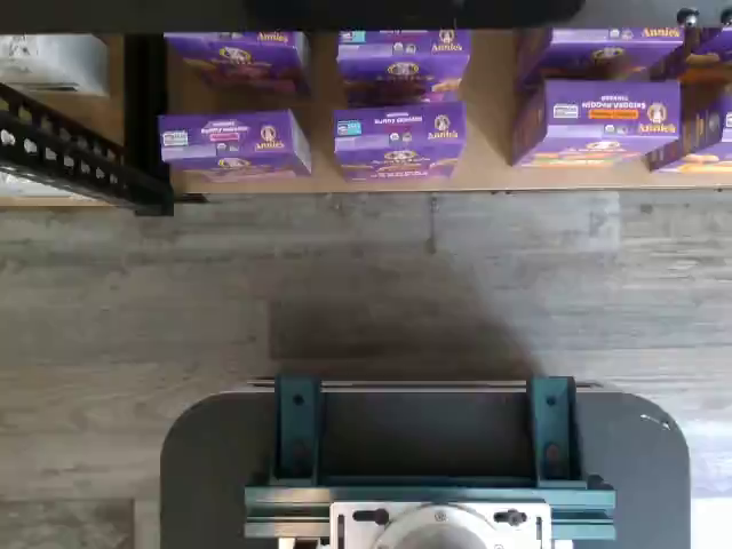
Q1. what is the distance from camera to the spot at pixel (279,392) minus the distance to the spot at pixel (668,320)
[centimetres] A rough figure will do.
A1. -36 centimeters

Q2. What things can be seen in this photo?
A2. Purple Annie's boxes on a shelf, a black metal rack frame, a pale wrapped item at the top left, a grey wood-look floor, and a dark device with green and silver metal parts.

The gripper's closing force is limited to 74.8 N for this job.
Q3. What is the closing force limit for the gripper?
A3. The closing force limit is 74.8 N.

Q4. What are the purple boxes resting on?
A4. A brown shelf

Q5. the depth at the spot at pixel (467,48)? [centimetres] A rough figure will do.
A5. 72 centimeters

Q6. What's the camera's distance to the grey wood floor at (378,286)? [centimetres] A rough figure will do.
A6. 102 centimeters

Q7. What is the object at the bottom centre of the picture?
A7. It is a dark rounded piece of equipment with green and silver metal parts on top.

